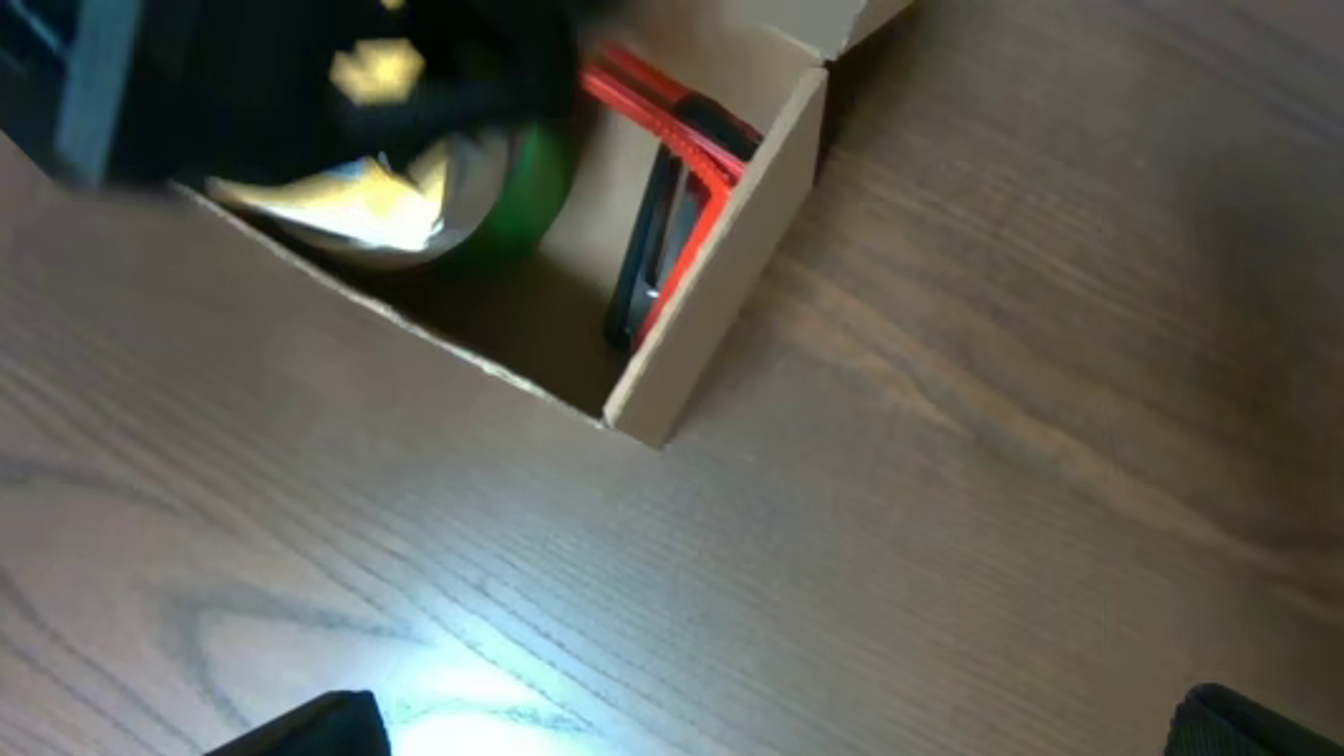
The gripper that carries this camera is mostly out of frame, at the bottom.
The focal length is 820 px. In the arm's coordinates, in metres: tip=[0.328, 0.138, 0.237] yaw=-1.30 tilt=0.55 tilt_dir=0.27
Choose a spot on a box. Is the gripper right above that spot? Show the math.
Box: at (747, 49)
Spot straight below the gripper: (773, 606)
Gap right in the picture: about -0.010 m
Gap up in the picture: about 0.184 m
Picture right, in the arm's axes = (cos(yaw), sin(yaw)) = (cos(-1.30), sin(-1.30)) = (0.267, -0.964)
Picture up, in the arm's axes = (-sin(yaw), cos(yaw)) = (0.964, 0.267)
Move = gap right * picture right + gap up * picture up = -0.010 * (0.267, -0.964) + 0.184 * (0.964, 0.267) = (0.175, 0.059) m
Target = tip + move = (0.328, 0.138) + (0.175, 0.059) = (0.503, 0.197) m
Distance to move = sqrt(0.175^2 + 0.059^2) = 0.185 m
Lined up (within 0.02 m)? 0.185 >= 0.02, so no
